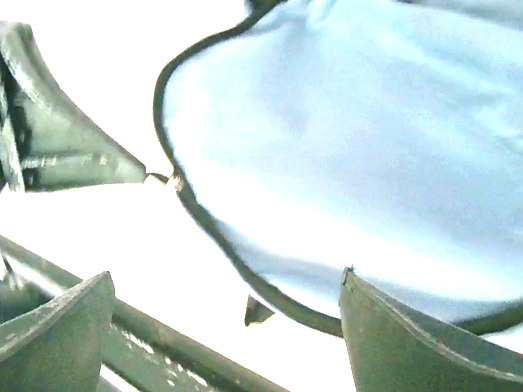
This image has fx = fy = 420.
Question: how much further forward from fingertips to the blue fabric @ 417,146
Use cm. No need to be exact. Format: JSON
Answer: {"answer_cm": 12}

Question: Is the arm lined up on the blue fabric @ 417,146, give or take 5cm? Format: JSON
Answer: {"answer": false}

